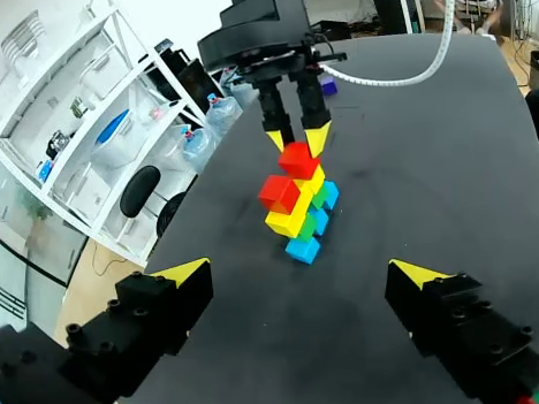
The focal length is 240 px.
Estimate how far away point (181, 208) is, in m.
0.49
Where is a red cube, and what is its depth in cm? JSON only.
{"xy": [280, 192], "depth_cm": 25.1}
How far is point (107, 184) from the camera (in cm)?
121.4
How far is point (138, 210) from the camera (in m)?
1.07
